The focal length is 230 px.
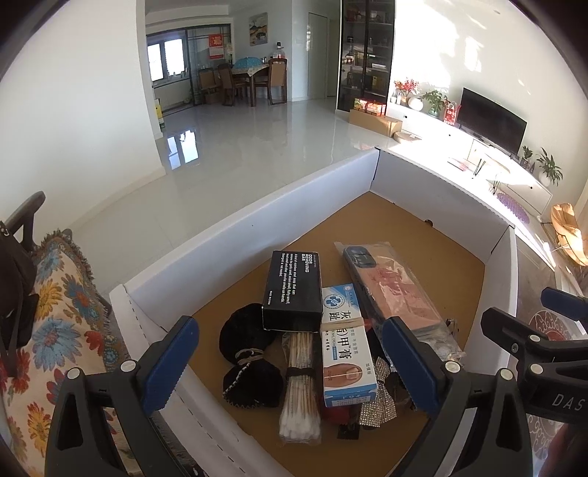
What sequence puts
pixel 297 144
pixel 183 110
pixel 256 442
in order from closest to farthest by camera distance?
pixel 256 442 → pixel 297 144 → pixel 183 110

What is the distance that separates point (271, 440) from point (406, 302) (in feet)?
0.629

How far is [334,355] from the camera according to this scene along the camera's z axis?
16.7 centimetres

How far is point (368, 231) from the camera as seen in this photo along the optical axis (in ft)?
1.138

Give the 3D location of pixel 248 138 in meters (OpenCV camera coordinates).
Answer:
(-0.426, -1.229, 2.161)

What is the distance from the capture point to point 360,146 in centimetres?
203.2

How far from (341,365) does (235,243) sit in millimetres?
159

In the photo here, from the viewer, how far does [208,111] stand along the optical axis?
3322 mm

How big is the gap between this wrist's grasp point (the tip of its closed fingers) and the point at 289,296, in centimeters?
7.9

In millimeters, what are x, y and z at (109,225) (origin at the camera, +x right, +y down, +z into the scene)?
(-1288, -207, 1250)

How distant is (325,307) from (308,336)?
0.034 m

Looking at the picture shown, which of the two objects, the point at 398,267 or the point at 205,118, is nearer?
the point at 398,267

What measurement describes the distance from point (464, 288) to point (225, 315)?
342mm

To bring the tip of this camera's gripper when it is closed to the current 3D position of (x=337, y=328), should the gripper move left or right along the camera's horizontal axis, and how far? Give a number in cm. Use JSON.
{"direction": "right", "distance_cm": 4.4}

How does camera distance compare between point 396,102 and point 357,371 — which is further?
point 396,102

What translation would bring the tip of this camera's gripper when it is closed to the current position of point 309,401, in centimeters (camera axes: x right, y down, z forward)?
(1.8, 9.0, 3.3)

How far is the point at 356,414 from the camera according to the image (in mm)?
139

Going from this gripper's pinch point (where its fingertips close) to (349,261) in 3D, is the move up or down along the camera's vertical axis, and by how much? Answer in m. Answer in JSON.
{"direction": "up", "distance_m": 0.026}

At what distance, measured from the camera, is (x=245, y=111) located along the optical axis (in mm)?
3083

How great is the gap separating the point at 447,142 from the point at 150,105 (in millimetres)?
3657

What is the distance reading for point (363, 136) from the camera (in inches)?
88.69

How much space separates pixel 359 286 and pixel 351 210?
185 mm

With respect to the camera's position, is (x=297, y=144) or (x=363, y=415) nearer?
(x=363, y=415)

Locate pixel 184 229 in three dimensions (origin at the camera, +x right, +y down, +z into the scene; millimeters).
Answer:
(-609, -147, 1230)

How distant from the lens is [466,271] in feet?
0.945

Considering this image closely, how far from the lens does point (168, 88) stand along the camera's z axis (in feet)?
10.775

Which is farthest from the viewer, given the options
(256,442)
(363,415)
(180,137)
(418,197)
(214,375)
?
(180,137)
